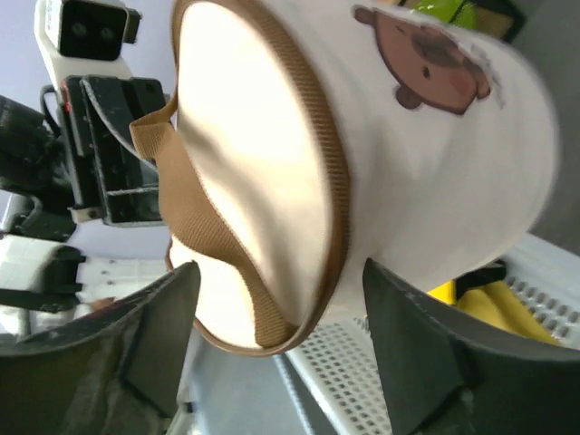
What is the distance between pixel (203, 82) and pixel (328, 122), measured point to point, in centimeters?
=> 6.9 cm
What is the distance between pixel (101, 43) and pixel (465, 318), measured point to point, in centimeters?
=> 28.0 cm
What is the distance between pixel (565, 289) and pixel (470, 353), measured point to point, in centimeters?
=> 32.5 cm
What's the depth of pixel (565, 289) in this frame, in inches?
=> 12.2 in
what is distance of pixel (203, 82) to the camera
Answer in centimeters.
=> 15.2 cm
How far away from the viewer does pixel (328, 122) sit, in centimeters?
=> 11.2 cm
